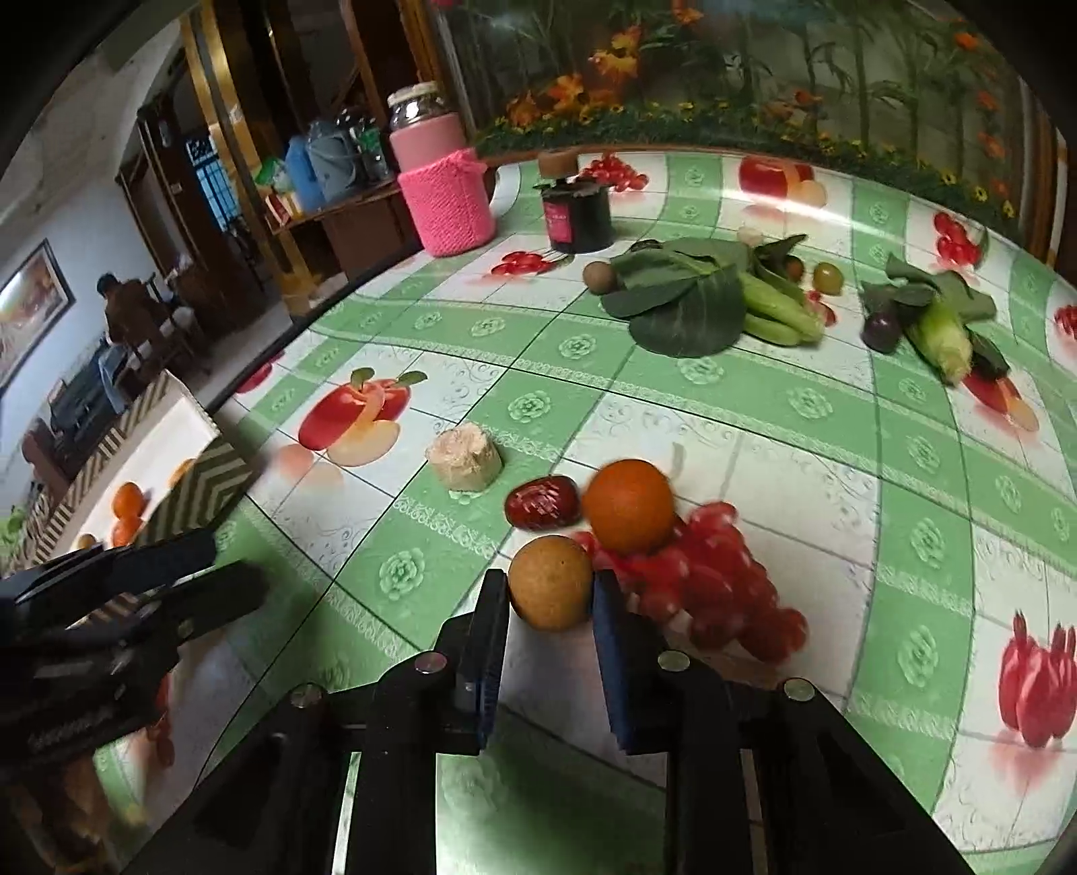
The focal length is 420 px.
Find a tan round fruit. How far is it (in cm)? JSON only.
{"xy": [548, 589], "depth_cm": 10.9}
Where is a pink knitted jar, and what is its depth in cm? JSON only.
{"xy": [447, 195], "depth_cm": 31.1}
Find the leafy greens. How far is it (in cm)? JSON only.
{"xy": [680, 296], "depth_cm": 19.9}
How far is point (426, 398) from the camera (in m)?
0.219
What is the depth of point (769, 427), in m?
0.163
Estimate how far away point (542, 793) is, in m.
0.097
